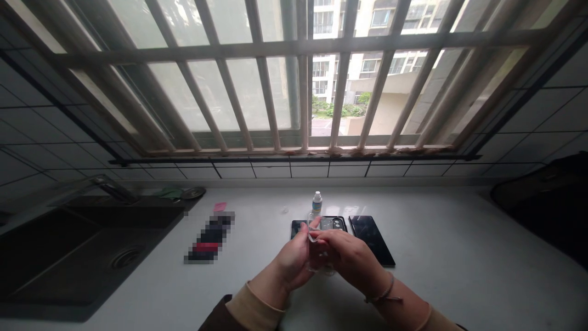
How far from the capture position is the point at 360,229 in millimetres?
431

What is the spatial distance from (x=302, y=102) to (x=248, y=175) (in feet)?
1.370

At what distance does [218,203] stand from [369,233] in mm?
522

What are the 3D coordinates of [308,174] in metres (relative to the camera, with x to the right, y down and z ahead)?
(0.040, 0.043, 0.602)

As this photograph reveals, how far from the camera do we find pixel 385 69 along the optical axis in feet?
1.189

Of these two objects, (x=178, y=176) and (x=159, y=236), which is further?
(x=178, y=176)

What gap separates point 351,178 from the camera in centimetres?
61.0

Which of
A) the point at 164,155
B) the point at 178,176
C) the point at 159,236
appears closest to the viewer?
the point at 159,236

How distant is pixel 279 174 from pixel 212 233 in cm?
32.9

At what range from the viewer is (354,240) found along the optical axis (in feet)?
0.938

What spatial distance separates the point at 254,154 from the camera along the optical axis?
1.801 ft

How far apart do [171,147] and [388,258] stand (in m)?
0.826

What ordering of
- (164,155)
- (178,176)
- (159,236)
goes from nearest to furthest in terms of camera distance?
(159,236) → (164,155) → (178,176)

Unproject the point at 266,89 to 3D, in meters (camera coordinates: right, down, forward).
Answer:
(-0.086, -0.278, 0.402)

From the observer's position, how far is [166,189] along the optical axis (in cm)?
61.0

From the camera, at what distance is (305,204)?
1.791ft

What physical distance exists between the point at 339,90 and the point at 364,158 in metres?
0.305

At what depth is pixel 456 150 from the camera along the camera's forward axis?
1.670 ft

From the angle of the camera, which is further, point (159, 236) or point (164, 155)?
point (164, 155)

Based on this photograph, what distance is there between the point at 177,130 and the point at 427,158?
897 millimetres

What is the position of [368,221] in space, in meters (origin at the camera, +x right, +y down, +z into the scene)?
(0.218, 0.230, 0.458)

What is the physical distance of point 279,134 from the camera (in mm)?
505
